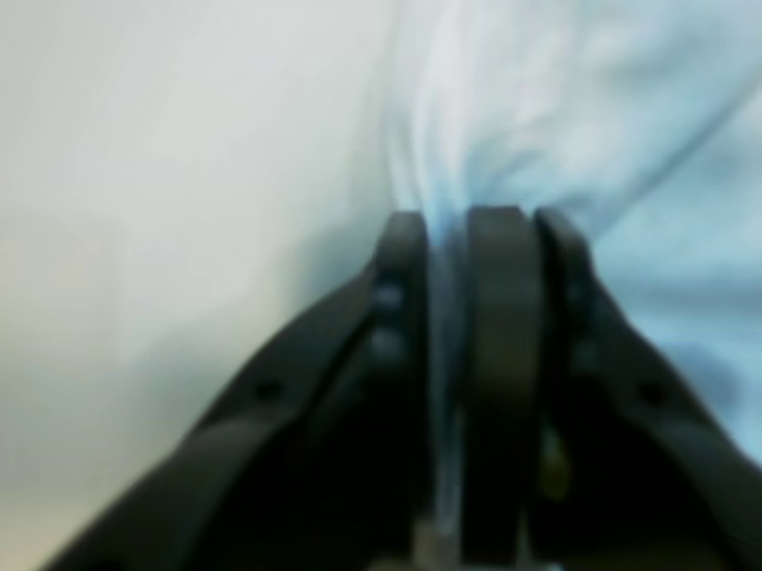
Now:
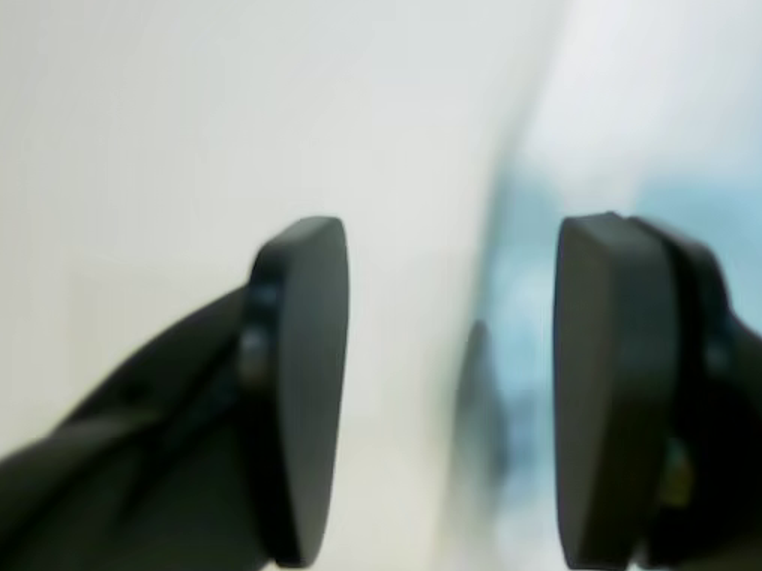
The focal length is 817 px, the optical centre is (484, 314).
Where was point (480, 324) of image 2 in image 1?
hidden
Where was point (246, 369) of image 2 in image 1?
on the gripper
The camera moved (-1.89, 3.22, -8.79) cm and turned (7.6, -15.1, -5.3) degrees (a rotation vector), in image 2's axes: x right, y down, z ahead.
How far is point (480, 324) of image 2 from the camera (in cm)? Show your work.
In image 1: hidden, so can't triangulate
Depth: about 18.2 cm
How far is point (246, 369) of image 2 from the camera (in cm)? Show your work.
In image 1: it moves with the camera, so can't triangulate
Depth: about 8.8 cm
